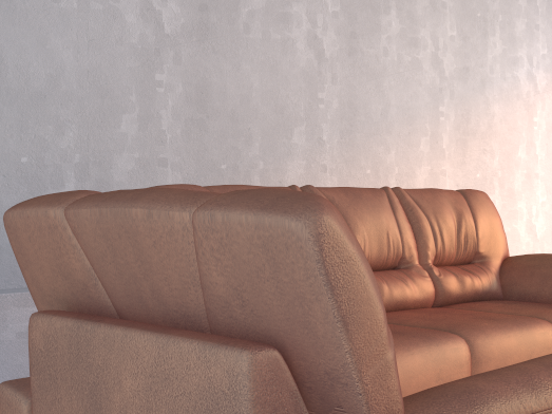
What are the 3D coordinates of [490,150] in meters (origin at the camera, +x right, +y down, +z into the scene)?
(1.42, -0.38, 6.14)

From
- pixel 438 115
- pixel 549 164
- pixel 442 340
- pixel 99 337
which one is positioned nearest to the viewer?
pixel 99 337

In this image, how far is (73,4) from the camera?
4115 mm

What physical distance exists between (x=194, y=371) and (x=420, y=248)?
283cm

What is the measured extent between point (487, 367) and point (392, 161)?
2.44m

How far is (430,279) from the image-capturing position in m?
3.97

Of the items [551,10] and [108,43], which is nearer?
[108,43]

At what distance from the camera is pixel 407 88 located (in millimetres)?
5587

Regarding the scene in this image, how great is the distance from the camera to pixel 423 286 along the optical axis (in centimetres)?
391

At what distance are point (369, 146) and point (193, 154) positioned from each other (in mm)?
1252

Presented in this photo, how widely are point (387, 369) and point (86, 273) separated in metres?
0.61

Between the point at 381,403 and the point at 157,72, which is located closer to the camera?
the point at 381,403

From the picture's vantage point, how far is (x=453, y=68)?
5.88 metres

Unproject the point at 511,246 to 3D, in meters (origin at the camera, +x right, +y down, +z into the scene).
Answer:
(1.61, 0.27, 6.31)

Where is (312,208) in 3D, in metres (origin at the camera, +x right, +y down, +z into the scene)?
(0.05, 0.00, 1.21)

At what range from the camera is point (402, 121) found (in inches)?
219

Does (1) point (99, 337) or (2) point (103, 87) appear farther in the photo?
(2) point (103, 87)

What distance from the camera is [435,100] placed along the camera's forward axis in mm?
5758

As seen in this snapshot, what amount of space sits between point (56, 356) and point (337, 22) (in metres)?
3.84

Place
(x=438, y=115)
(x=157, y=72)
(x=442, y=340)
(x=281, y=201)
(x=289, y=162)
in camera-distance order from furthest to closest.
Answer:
(x=438, y=115) > (x=289, y=162) > (x=157, y=72) > (x=442, y=340) > (x=281, y=201)

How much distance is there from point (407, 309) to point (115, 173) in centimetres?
145

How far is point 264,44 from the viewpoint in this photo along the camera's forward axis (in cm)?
483

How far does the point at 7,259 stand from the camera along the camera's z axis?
3925mm
